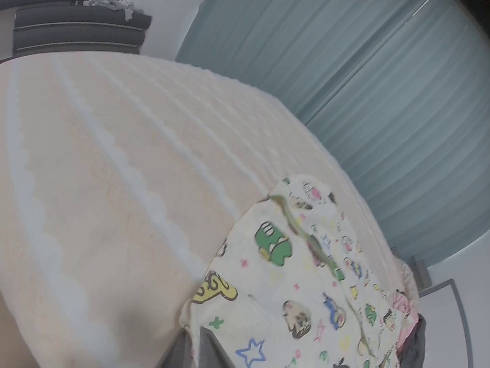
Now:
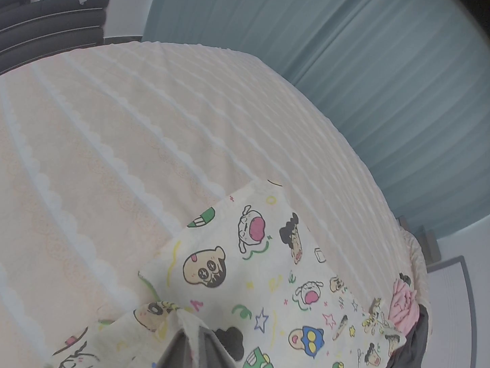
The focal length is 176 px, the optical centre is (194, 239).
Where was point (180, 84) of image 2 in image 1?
[238, 108]
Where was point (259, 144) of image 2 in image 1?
[295, 162]
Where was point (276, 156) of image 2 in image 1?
[306, 172]
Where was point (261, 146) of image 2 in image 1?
[297, 164]
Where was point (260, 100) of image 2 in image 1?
[287, 132]
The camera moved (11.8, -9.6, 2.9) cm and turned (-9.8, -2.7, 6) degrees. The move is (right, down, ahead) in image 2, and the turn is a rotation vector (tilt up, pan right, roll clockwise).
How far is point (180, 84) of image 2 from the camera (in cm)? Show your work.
Same point in image 1: (238, 108)
Lens distortion: too large to triangulate
Depth by eye ≈ 28.3 cm
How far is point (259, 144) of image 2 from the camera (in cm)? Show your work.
Same point in image 1: (295, 162)
Lens distortion: too large to triangulate
Depth by eye ≈ 29.0 cm
